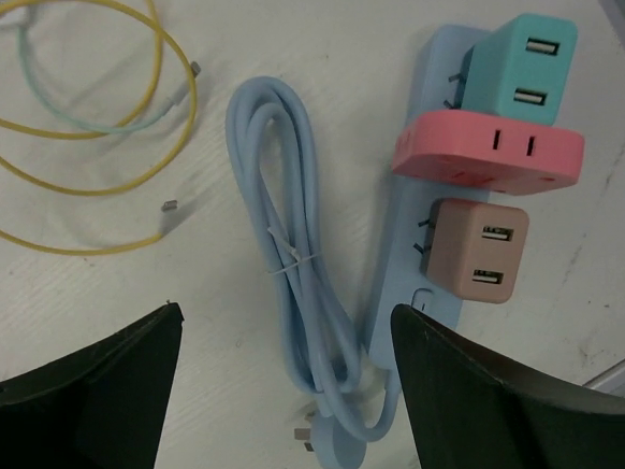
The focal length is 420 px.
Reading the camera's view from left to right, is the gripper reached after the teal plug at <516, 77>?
no
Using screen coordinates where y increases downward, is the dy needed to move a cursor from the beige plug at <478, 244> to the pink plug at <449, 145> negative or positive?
negative
